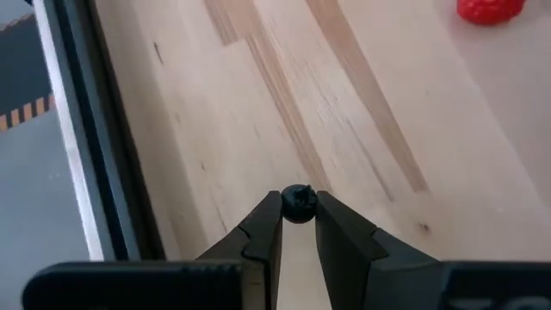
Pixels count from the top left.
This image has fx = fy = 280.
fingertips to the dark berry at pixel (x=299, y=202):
8 mm.
